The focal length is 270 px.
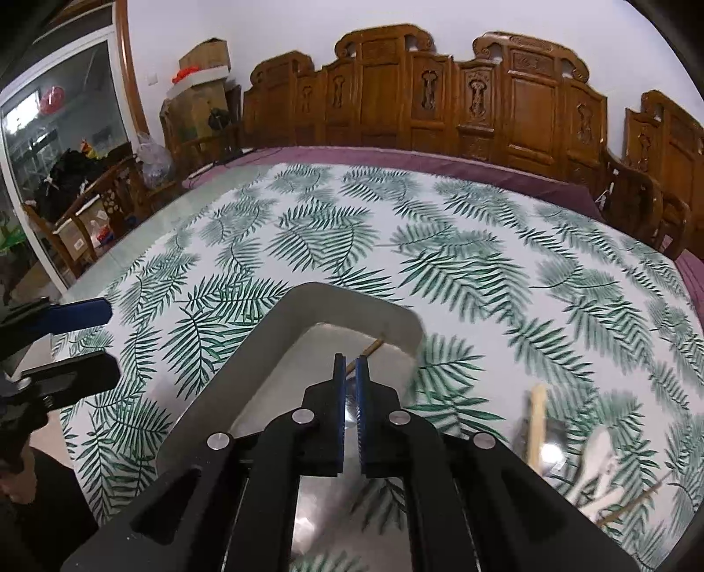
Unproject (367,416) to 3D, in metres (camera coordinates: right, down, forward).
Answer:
(0.006, 0.039, 0.082)

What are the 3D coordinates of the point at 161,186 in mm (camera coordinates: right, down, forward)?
(-1246, -726, 1360)

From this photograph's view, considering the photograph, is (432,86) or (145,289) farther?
(432,86)

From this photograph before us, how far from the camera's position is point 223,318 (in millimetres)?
296

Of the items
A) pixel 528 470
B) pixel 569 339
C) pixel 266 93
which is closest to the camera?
pixel 528 470

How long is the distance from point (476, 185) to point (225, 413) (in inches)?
22.99

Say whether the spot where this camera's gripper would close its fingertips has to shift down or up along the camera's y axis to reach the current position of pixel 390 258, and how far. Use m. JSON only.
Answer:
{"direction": "up", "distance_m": 0.085}

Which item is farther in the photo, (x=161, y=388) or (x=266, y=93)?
(x=266, y=93)

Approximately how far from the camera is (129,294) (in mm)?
364

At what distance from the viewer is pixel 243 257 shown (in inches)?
15.03

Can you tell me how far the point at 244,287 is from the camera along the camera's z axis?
13.06 inches

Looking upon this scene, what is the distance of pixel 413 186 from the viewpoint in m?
0.50

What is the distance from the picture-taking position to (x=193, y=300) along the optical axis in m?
0.33

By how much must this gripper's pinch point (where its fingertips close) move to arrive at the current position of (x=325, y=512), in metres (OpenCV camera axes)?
(-0.019, 0.115, 0.016)

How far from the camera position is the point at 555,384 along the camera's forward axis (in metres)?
0.19

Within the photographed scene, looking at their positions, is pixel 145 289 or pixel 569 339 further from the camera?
pixel 145 289

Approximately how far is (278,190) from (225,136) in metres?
1.44

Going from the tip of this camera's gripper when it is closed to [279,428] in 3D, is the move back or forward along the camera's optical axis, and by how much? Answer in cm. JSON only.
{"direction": "back", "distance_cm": 5.7}

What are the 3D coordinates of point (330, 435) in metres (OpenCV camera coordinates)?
(-0.006, 0.042, 0.074)

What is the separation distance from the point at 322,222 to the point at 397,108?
101.0 cm

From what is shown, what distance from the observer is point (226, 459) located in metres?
0.06

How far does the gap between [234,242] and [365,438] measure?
1.390ft

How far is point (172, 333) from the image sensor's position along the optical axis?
11.29 inches

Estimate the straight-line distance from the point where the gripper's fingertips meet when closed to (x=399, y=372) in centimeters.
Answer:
10.6

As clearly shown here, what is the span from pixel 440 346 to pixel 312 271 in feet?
0.60

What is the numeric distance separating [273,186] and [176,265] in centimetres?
31.1

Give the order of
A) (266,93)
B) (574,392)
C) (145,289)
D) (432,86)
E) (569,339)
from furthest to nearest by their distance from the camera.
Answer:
1. (266,93)
2. (432,86)
3. (145,289)
4. (569,339)
5. (574,392)
